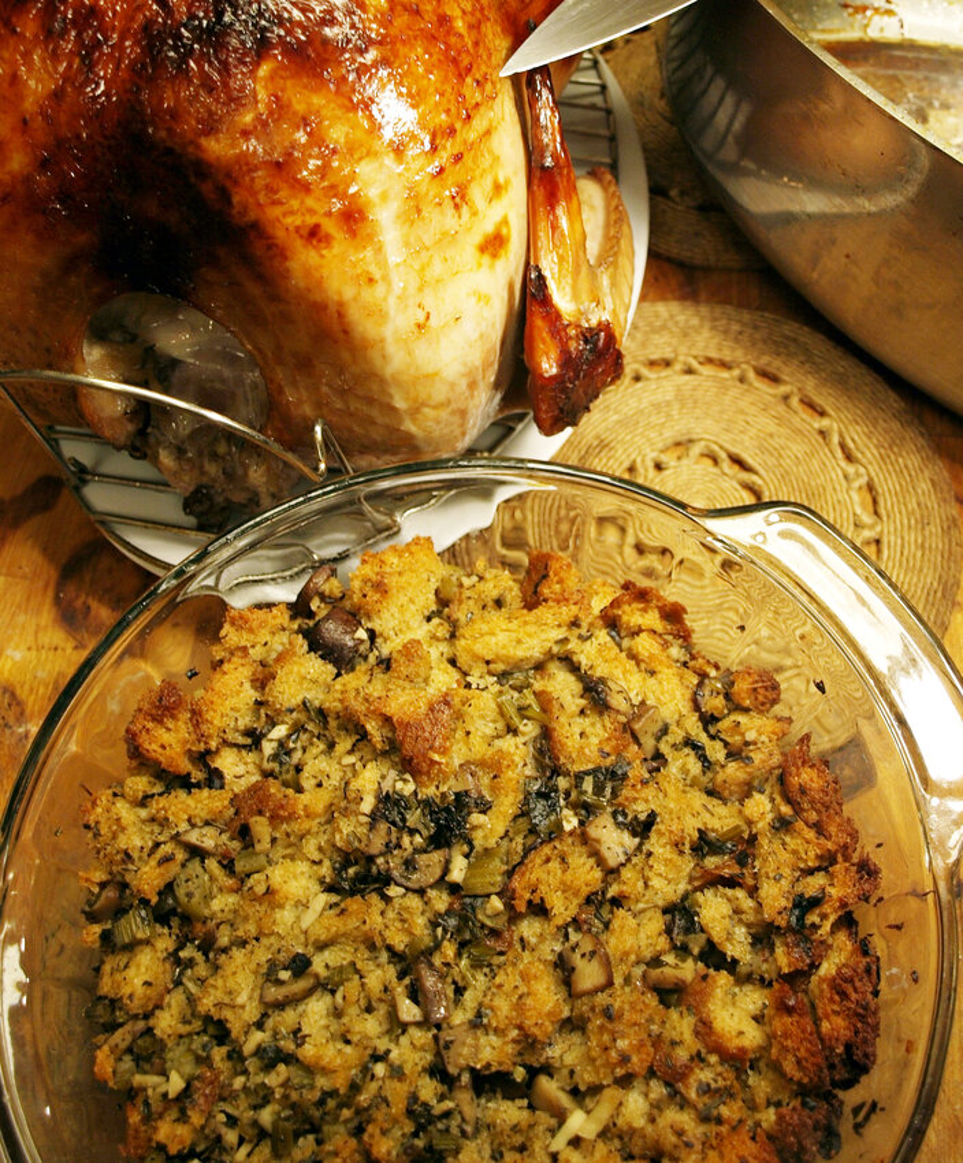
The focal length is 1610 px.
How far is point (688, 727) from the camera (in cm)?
46.0
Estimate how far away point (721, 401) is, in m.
0.57
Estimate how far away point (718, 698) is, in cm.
46.3
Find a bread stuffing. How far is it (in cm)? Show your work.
Location: (473, 890)
Endpoints: (96, 862), (856, 911)
Apparent span = √((856 − 96)² + (911 − 862)²) = 762 px
Real span ≈ 20.5 cm
Distance from the camera = focal length × real span ÷ apparent span = 1610 × 20.5 ÷ 762 = 43.3 cm
